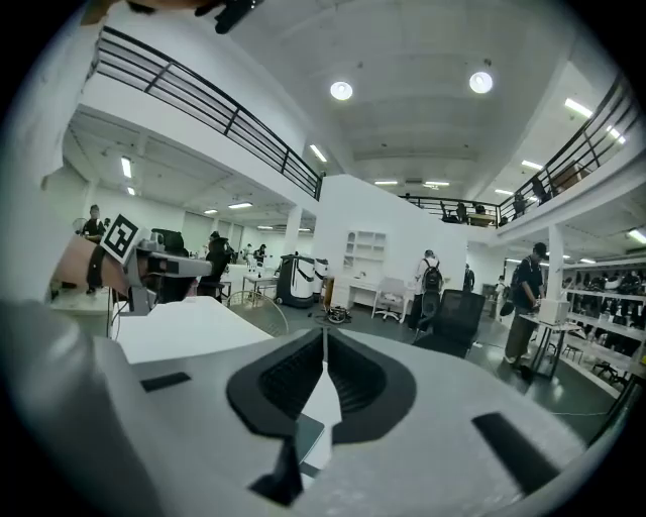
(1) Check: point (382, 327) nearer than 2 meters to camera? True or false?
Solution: False
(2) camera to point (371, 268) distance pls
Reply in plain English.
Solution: The picture puts point (371, 268) at a depth of 3.59 meters.
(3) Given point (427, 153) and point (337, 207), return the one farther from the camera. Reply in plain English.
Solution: Depth comparison of point (427, 153) and point (337, 207): the farther is point (427, 153).
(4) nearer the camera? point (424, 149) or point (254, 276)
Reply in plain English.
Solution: Comparing how far point (424, 149) and point (254, 276) are from the camera, the nearer is point (254, 276).
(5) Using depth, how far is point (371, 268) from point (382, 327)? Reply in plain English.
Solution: The straight-line distance between point (371, 268) and point (382, 327) is 1.45 meters.
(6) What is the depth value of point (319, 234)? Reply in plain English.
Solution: The range from the camera to point (319, 234) is 4.39 meters.
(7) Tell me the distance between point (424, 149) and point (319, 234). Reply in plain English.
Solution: The segment joining point (424, 149) and point (319, 234) has a length of 5.52 meters.
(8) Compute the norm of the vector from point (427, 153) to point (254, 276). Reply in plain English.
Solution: Point (427, 153) and point (254, 276) are 7.59 meters apart.
